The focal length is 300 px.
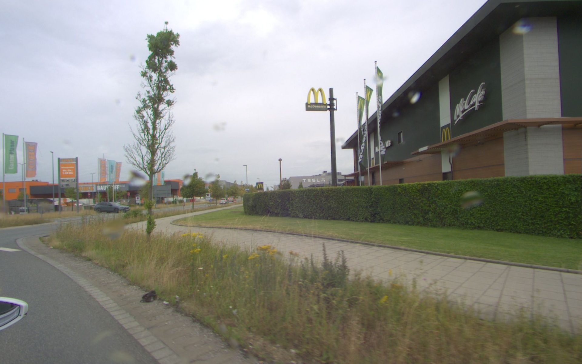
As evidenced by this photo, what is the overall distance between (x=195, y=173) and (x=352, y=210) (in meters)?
29.4

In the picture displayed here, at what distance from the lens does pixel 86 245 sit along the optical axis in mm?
8464

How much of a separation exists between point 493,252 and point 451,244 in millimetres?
1155

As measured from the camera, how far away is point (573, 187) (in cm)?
801

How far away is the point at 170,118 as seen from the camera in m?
8.34

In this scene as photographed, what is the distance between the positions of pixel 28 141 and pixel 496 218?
49.9 m

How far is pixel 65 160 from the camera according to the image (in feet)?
128

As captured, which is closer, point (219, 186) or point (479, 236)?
point (479, 236)

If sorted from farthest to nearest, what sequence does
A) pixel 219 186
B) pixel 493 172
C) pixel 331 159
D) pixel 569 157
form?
1. pixel 331 159
2. pixel 219 186
3. pixel 493 172
4. pixel 569 157

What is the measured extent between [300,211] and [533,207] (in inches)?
398

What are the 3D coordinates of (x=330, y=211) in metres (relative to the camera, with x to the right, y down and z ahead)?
(1.94, 1.14, 14.83)

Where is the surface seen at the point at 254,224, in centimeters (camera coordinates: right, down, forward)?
(-168, 158, 1346)

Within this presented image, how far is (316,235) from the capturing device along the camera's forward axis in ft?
31.6

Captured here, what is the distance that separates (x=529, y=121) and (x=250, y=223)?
1267 cm

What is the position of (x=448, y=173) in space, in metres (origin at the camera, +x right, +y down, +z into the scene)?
(10.91, -0.97, 20.63)

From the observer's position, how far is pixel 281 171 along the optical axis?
37624 mm

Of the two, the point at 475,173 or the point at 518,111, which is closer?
the point at 518,111

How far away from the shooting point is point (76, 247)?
8871mm

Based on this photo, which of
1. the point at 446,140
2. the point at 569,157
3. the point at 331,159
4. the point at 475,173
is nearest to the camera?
the point at 569,157

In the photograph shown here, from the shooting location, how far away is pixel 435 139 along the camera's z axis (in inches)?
872

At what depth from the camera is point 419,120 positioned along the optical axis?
24.7 metres

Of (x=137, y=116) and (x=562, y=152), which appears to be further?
(x=562, y=152)

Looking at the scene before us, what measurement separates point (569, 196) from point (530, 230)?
1296mm
